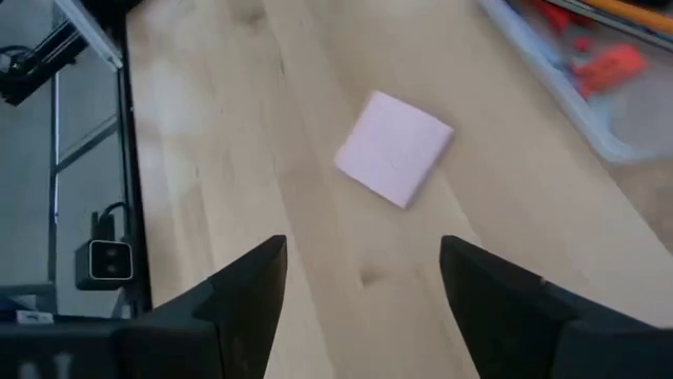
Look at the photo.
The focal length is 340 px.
Relative to the camera, the pink square notepad seen at (389, 153) sits at a depth of 28 cm.
From the image, the width of the pink square notepad seen at (389, 153) is estimated at 7 cm.
